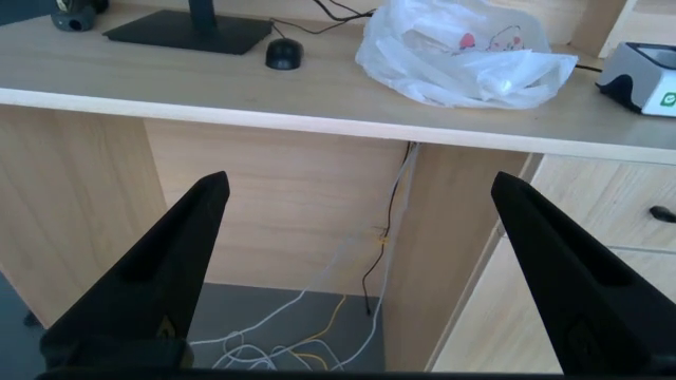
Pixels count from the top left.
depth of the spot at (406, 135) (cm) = 38
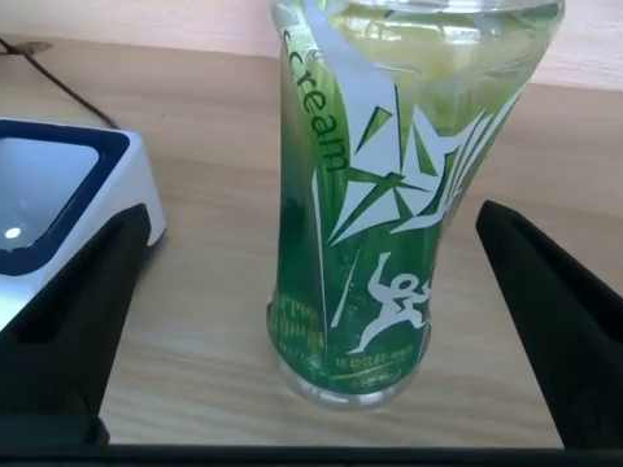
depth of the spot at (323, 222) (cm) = 12
